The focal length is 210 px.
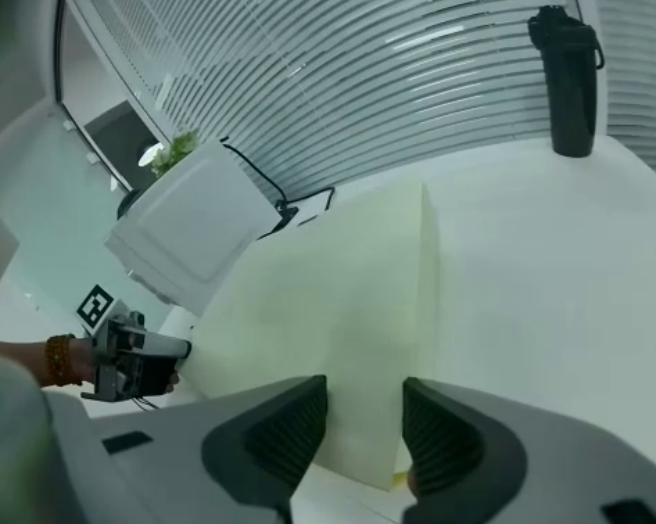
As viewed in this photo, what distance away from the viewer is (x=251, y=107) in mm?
469

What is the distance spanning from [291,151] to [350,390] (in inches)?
21.96

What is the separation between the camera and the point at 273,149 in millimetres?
536

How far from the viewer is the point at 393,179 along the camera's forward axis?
0.398 meters

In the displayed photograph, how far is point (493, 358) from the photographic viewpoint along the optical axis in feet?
0.377

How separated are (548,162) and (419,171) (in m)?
0.223

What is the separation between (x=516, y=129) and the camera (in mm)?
248

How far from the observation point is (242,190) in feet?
1.487

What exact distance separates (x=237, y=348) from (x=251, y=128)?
0.572 m

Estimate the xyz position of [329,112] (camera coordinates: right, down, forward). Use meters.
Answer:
(-0.007, -0.321, 0.409)

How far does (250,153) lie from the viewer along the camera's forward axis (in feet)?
1.896

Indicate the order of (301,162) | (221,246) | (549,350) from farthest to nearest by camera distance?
(301,162), (221,246), (549,350)

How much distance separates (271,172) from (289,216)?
6.68 inches

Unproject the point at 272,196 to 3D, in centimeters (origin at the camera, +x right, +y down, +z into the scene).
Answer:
(-17.2, -20.1, 63.9)

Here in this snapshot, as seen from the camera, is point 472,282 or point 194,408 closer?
point 194,408

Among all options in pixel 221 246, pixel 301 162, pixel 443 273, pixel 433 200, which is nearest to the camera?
pixel 443 273

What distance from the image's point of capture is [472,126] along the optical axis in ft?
0.961

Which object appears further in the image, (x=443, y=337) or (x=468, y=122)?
(x=468, y=122)

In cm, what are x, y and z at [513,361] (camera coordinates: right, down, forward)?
(13.1, 7.0, 10.4)

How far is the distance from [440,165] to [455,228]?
0.610 feet

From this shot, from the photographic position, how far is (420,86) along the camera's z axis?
0.293 metres

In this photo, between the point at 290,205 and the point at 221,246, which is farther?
the point at 290,205

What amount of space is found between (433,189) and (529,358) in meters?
0.275
